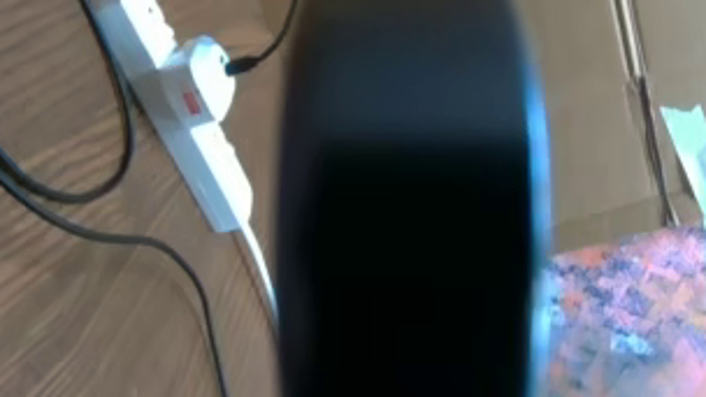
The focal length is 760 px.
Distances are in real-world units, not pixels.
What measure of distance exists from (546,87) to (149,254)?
2.146 ft

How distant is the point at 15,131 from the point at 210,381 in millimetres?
225

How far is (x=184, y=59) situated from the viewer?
520mm

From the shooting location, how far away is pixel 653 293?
3.611ft

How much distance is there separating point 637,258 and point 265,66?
23.79 inches

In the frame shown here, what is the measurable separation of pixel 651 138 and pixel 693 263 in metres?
0.212

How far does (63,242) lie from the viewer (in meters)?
0.406

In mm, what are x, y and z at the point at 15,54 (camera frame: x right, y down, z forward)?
(-178, -76, 408)

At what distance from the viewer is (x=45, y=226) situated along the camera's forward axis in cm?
39.4

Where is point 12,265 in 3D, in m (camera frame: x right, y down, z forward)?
(-0.158, 0.031, 0.362)

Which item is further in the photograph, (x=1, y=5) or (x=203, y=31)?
(x=203, y=31)

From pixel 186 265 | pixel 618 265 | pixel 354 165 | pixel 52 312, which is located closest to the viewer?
pixel 354 165

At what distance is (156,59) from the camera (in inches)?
20.45

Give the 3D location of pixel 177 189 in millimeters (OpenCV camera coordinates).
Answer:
(-127, -7, 561)

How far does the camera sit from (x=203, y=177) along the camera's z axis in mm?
581

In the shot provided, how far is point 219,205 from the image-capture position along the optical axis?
59.7cm

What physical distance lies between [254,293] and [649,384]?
0.776 meters

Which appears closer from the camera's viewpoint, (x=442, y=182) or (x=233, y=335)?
(x=442, y=182)

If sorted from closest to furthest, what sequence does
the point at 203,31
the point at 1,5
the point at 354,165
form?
the point at 354,165 → the point at 1,5 → the point at 203,31

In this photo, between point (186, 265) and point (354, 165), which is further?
point (186, 265)

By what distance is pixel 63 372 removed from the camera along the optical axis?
14.86 inches

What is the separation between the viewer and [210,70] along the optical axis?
0.535 metres

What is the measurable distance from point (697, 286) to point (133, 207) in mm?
895
